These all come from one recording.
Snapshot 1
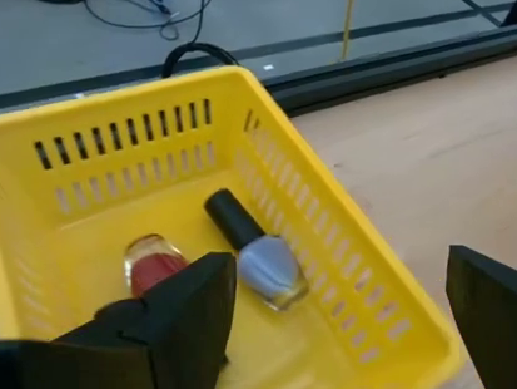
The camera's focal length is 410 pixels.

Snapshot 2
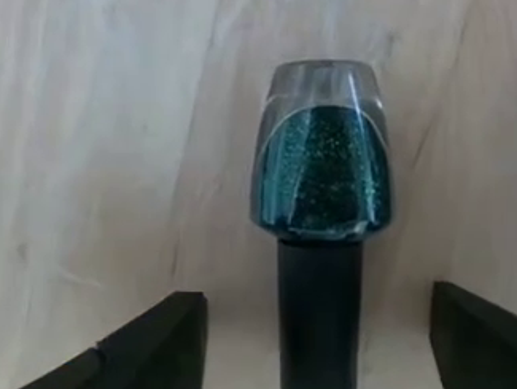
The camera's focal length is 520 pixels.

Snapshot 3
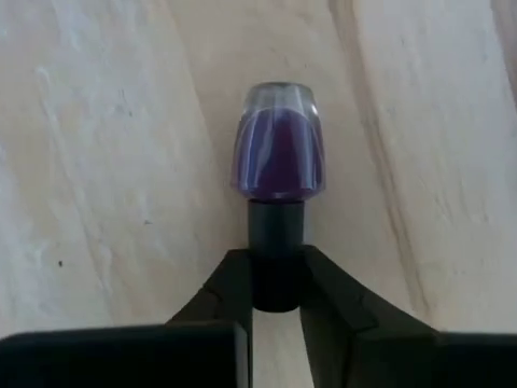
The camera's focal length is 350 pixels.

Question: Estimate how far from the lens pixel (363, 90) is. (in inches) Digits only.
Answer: 4.4

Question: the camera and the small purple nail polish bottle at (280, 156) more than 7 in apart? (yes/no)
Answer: no

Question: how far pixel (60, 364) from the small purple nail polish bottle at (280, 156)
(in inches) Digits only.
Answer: 2.9

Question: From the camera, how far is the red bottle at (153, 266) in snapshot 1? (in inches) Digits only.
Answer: 6.7

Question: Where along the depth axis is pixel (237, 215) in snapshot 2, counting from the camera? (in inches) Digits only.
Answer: 4.4

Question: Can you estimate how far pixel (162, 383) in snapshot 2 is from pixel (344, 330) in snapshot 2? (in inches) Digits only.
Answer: 1.7

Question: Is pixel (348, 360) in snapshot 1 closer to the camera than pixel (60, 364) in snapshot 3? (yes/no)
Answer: no

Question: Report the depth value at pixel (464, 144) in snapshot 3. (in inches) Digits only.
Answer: 4.5

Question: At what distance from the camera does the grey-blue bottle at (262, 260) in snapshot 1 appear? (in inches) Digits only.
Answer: 6.8

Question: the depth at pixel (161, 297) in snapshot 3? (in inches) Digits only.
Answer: 4.4

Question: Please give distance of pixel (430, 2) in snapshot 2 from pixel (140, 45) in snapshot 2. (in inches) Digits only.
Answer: 2.3

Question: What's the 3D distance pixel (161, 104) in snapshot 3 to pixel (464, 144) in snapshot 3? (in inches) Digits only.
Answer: 3.8

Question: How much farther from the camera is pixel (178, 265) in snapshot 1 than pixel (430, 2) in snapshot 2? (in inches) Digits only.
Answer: 2.8

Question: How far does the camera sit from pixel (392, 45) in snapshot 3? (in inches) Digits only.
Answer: 4.4

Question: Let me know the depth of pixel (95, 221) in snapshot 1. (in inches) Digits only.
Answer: 7.7

